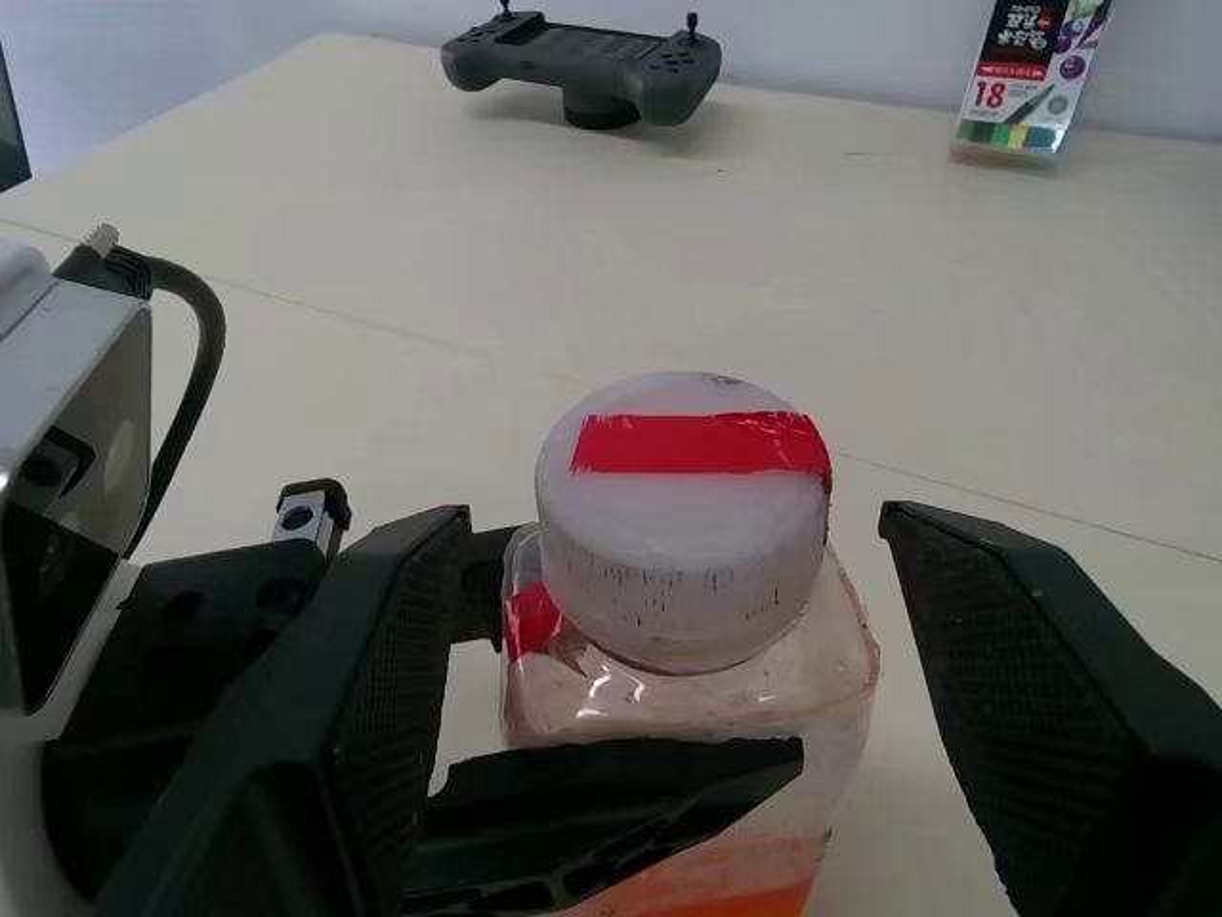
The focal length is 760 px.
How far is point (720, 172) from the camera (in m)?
0.516
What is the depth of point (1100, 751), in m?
0.061
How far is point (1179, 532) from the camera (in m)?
0.288
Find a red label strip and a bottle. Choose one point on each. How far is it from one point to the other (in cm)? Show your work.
Red label strip: pixel (760, 440), depth: about 9.7 cm
Bottle: pixel (680, 600), depth: about 9.0 cm
Difference across the image: about 2.2 cm
Depth difference = 9.7 - 9.0 = 0.7 cm
Distance = sqrt(difference across the image^2 + depth difference^2) = sqrt(2.2^2 + 0.7^2) = 2.3 cm
